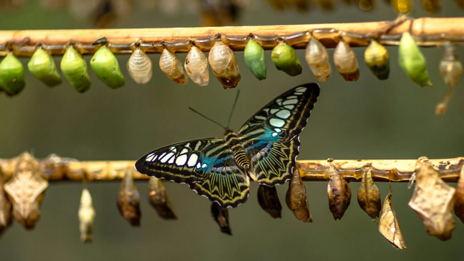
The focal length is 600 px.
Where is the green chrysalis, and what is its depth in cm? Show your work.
Location: (413, 60)
Opposite edges: (403, 33), (423, 86)
Apparent size = √((423 − 403)² + (86 − 33)²) = 57 px
Real size ≈ 2.2 cm
Depth = focal length × real size ÷ apparent size = 600 × 2.2 ÷ 57 = 23.2 cm
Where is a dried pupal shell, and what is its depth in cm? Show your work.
Location: (432, 200)
Opposite edges: (421, 157), (444, 239)
Apparent size = √((444 − 421)² + (239 − 157)²) = 85 px
Real size ≈ 3.4 cm
Depth = focal length × real size ÷ apparent size = 600 × 3.4 ÷ 85 = 24.0 cm
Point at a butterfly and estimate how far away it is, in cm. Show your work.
Location: (238, 151)
Opposite edges: (143, 173), (316, 99)
Apparent size = √((316 − 143)² + (173 − 99)²) = 188 px
Real size ≈ 8.6 cm
Depth = focal length × real size ÷ apparent size = 600 × 8.6 ÷ 188 = 27.4 cm
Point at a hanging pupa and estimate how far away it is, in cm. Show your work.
Location: (129, 198)
Opposite edges: (126, 167), (132, 225)
Apparent size = √((132 − 126)² + (225 − 167)²) = 58 px
Real size ≈ 2.8 cm
Depth = focal length × real size ÷ apparent size = 600 × 2.8 ÷ 58 = 29.0 cm
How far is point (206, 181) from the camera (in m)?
0.27
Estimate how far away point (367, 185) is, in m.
0.26
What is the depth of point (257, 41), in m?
0.26
